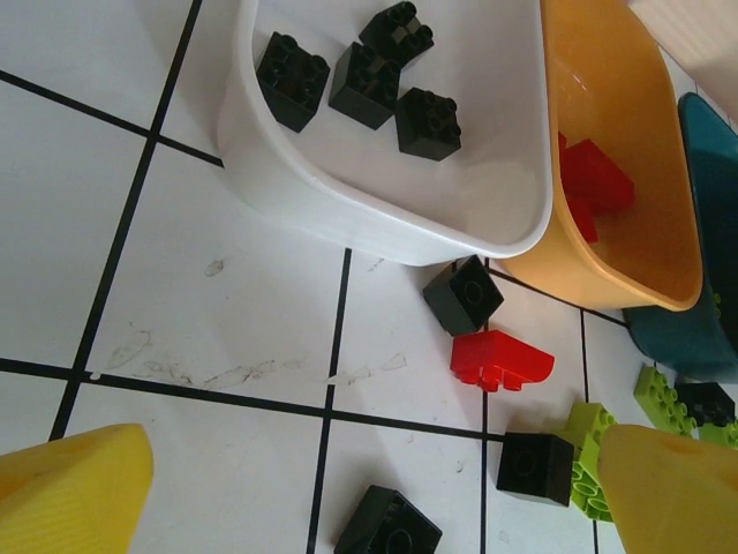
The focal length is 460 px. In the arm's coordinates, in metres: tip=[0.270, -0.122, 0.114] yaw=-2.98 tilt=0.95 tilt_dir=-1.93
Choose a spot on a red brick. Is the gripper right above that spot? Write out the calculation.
Red brick: pixel (499, 357)
Spot straight below the gripper: (216, 437)
Gap right in the image ~ 0.128 m
Gap up in the image ~ 0.039 m
Image right, in the arm's axes = (cos(yaw), sin(yaw)) = (cos(-2.98), sin(-2.98)) = (-0.987, -0.161)
Image up, in the arm's axes = (-sin(yaw), cos(yaw)) = (0.161, -0.987)
Move = gap right * image right + gap up * image up = 0.128 * (-0.987, -0.161) + 0.039 * (0.161, -0.987) = (-0.120, -0.059) m
Goal = tip + move = (0.270, -0.122) + (-0.120, -0.059) = (0.150, -0.181) m
Distance to move = sqrt((-0.120)**2 + (-0.059)**2) = 0.134 m
Lined up (within 0.02 m)? 0.134 >= 0.02, so no
